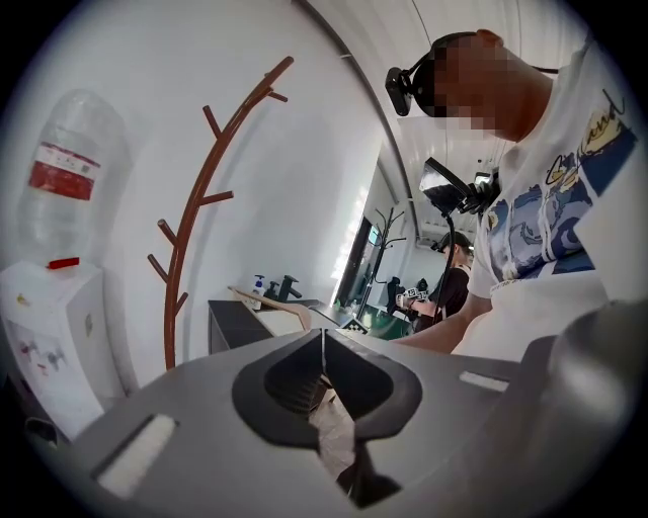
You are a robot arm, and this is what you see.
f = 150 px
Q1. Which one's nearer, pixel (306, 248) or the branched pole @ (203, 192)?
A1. The branched pole @ (203, 192).

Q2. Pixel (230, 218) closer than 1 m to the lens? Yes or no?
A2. Yes.

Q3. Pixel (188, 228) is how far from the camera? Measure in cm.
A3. 29.0 cm.

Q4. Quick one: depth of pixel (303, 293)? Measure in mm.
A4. 1066 mm.

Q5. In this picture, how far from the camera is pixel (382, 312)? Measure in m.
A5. 1.894 m.

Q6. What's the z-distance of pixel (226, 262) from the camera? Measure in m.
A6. 0.618 m.

